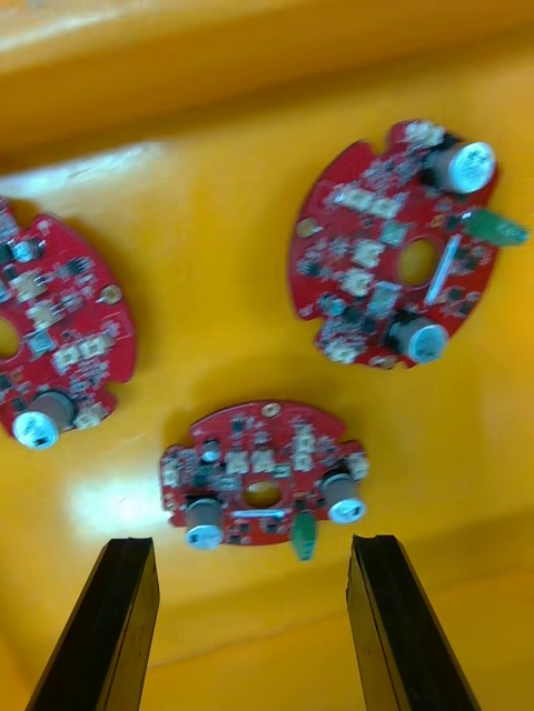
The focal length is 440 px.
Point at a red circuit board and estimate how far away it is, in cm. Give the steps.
Position in the image: (295, 448)
Edges: (160, 473), (366, 473)
Size in the image = 366 - 160 = 206 px
Physical size ≈ 9.2 cm
Distance from the camera = focal length · physical size / size in the image = 440 · 9.2 / 206 = 19.7 cm
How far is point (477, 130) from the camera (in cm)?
16.1
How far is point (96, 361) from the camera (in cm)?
16.3
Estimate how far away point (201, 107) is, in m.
0.147
